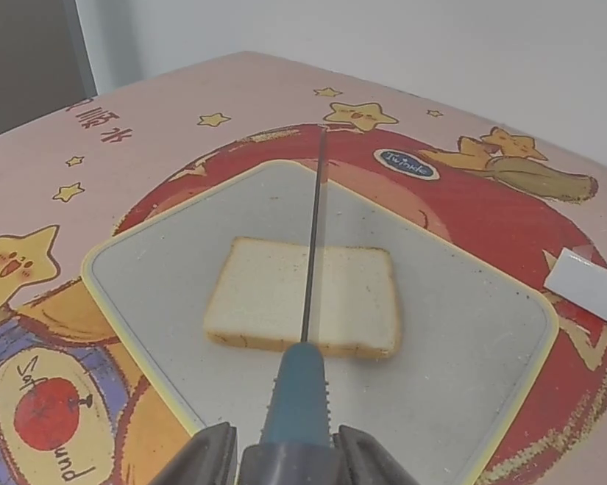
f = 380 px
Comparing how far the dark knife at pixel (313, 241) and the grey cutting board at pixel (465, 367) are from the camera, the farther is the dark knife.
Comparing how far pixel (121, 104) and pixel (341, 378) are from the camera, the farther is pixel (121, 104).
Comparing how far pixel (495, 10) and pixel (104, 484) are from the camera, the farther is pixel (495, 10).
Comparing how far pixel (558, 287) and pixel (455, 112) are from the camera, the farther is pixel (455, 112).
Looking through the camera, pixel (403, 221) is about 27.6 centimetres away.
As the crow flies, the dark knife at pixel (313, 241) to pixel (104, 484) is 17.9 centimetres.
